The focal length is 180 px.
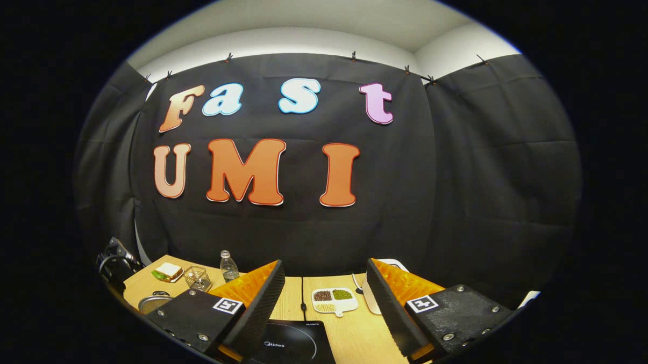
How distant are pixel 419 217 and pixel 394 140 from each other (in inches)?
15.65

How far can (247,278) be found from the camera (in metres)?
0.098

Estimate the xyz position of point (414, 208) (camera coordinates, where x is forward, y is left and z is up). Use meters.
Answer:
(0.675, -0.396, -0.127)

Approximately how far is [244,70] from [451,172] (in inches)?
42.92

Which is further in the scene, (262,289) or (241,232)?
(241,232)

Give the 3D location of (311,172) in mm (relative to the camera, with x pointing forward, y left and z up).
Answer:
(614, 46, 38)

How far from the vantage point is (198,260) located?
1.771ft

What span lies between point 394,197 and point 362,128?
0.344 meters

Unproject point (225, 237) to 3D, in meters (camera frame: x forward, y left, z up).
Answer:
(0.568, 0.392, -0.246)

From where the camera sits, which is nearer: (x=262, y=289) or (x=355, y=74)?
(x=262, y=289)

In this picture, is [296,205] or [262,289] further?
[296,205]

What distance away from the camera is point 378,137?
2.134 ft

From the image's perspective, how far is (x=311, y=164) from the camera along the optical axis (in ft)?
2.014

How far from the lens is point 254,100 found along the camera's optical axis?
0.584 m

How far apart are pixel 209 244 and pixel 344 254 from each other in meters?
0.566

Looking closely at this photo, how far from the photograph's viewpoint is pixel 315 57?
0.642m

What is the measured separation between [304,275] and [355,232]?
0.298m

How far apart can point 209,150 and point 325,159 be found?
455mm

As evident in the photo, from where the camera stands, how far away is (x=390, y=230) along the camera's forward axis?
26.13 inches

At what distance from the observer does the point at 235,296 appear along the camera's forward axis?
72 mm

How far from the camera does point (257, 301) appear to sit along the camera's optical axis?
0.071 m
